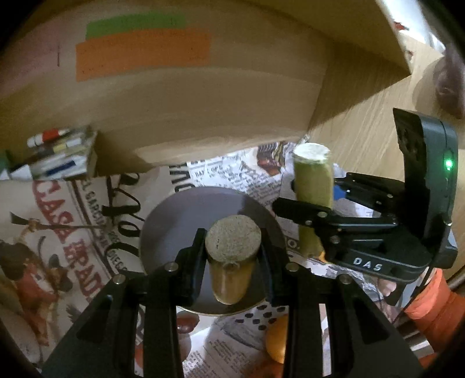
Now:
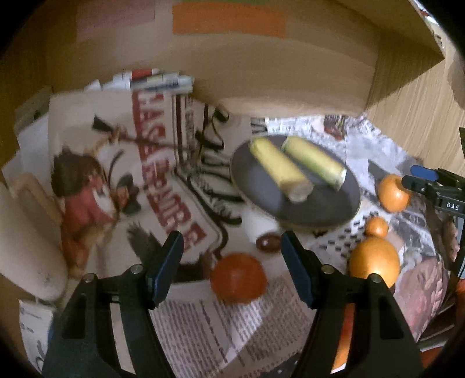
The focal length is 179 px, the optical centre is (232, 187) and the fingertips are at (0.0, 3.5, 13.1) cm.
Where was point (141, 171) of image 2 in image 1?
[63, 252]
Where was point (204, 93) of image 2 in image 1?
[118, 145]
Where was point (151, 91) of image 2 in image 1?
[50, 176]
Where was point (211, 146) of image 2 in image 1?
[125, 211]
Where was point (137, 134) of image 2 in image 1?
[49, 222]
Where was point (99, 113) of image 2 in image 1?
[12, 210]
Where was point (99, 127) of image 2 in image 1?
[17, 222]
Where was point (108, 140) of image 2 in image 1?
[28, 229]
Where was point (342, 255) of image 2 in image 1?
[260, 327]
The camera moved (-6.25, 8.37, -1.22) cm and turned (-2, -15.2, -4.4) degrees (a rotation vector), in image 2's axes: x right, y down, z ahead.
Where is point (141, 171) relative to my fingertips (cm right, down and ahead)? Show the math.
Same point in image 1: (63, 252)
Lens distortion: too large to triangulate
Depth by eye ≈ 20.8 cm
Right of the camera ≈ -11.8 cm
Down from the camera ≈ -2.0 cm
Offset = (right, down, depth) - fingertips = (-11.8, -2.0, 20.8) - (0.0, 3.5, 13.1) = (-11.8, -5.5, 7.7) cm
If I closed now, would that point be between the fingertips? no
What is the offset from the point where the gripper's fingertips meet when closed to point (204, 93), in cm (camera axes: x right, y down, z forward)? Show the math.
Same point in image 1: (118, 145)
Lens distortion: too large to triangulate
Depth by eye ≈ 29.5 cm
Right of the camera ≈ -5.1 cm
Down from the camera ≈ -17.3 cm
Offset = (right, down, depth) - fingertips = (-5.1, -17.3, 29.5) - (0.0, 3.5, 13.1) = (-5.1, -20.8, 16.4) cm
If I closed now, would that point be between the fingertips? no
